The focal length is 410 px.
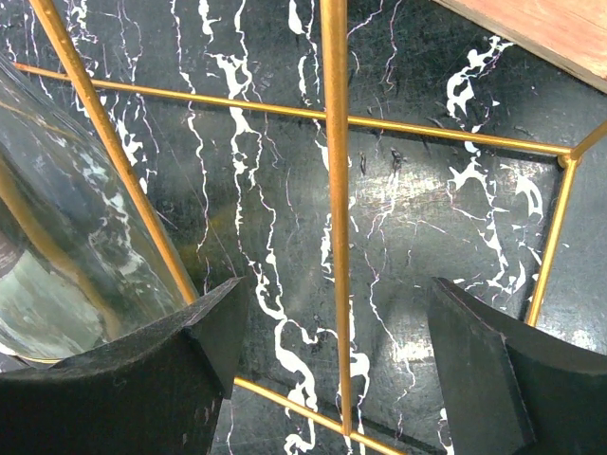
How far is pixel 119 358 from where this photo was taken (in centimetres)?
7.7

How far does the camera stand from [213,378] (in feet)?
0.36

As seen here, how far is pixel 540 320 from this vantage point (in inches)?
8.82

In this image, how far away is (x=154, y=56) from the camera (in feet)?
1.07

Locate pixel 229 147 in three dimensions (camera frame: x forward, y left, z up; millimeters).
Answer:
(301, 52, 57)

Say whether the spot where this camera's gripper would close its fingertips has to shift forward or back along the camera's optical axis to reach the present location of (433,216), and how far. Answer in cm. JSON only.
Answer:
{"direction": "forward", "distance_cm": 9.9}

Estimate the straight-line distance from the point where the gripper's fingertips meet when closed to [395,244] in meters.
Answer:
0.12

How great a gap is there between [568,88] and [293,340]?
230 mm

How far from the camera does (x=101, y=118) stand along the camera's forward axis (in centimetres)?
13.8

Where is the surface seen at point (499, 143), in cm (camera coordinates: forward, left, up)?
(23.3, -11.6, 5.0)

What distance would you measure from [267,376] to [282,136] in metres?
0.17

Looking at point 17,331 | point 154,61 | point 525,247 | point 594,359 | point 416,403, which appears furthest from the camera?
point 154,61

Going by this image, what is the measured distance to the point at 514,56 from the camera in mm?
234

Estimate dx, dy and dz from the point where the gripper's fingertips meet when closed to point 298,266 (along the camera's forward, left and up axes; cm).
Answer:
(13.0, 0.9, -0.7)

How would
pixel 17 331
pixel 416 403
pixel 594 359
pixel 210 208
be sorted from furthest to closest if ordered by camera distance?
1. pixel 210 208
2. pixel 416 403
3. pixel 17 331
4. pixel 594 359

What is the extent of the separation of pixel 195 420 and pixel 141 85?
0.972 feet

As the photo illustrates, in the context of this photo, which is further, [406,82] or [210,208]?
[210,208]

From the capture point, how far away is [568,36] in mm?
212

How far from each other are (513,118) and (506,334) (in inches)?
7.49

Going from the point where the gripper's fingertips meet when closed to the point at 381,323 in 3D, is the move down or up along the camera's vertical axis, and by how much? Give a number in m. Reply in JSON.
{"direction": "down", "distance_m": 0.042}

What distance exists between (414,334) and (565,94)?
0.548 ft

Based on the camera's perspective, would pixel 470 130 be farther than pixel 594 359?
Yes

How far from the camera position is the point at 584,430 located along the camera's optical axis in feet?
0.17

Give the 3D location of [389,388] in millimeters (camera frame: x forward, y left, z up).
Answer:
(255, -54, -102)

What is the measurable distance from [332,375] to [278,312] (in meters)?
0.06

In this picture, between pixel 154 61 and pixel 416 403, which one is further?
pixel 154 61

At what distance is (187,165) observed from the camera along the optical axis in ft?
1.03
